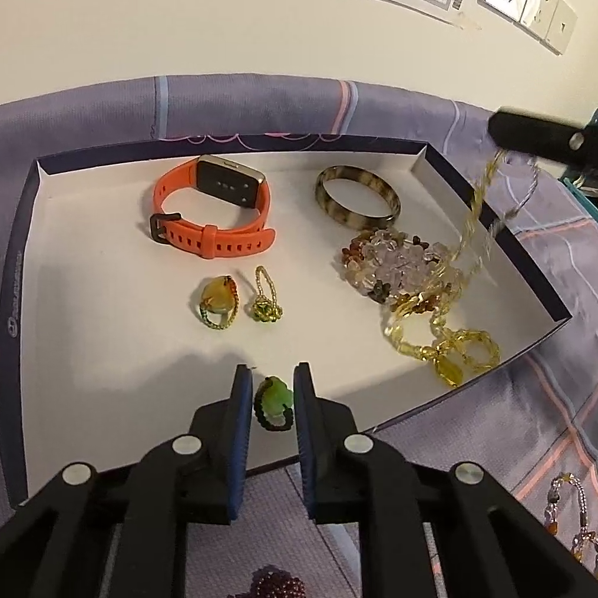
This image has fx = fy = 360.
Query: Would a 10 cm slot accommodate the orange watch widthwise? True or false?
Result: True.
Query: distance from camera to the orange watch?
Result: ~20.5 cm.
